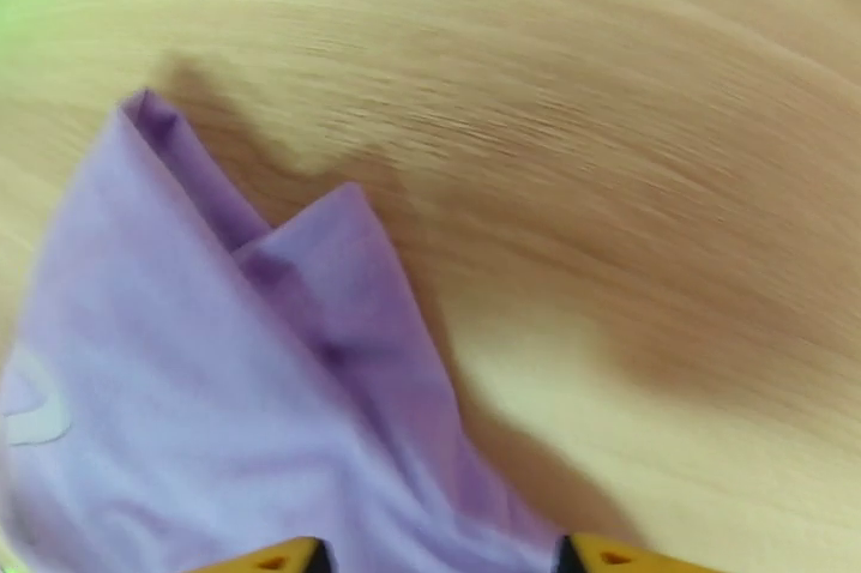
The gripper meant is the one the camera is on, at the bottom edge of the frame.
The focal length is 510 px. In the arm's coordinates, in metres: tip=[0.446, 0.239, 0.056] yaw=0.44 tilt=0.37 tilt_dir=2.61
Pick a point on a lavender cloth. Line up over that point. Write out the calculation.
Lavender cloth: at (217, 414)
Spot straight below the gripper: (478, 475)
Offset right in the image ≈ -0.080 m
Offset up in the image ≈ 0.008 m
Image right, in the arm's axes = (cos(yaw), sin(yaw)) = (cos(0.44), sin(0.44)) = (0.905, 0.426)
Image up, in the arm's axes = (-sin(yaw), cos(yaw)) = (-0.426, 0.905)
Move = offset right × image right + offset up × image up = -0.080 × (0.905, 0.426) + 0.008 × (-0.426, 0.905) = (-0.076, -0.027) m
Target = tip + move = (0.446, 0.239) + (-0.076, -0.027) = (0.370, 0.212) m
Distance to move = √((-0.076)² + (-0.027)²) = 0.081 m
Already lined up (within 0.02 m)? 0.081 ≥ 0.02, so no
